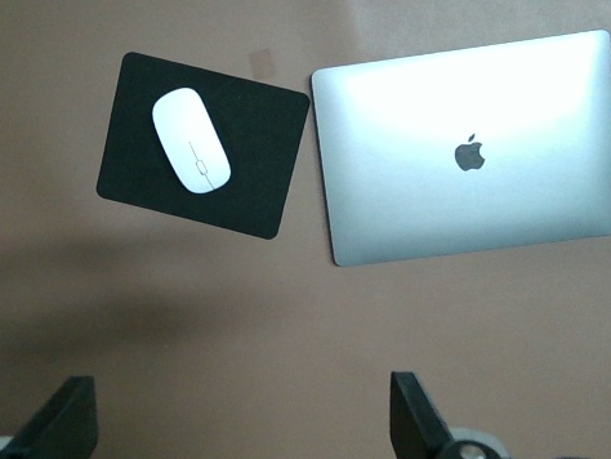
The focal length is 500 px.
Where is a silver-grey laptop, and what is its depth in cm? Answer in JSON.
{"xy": [477, 148], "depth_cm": 51.7}
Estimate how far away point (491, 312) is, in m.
0.543
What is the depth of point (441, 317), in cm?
54.7
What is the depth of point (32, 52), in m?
0.537
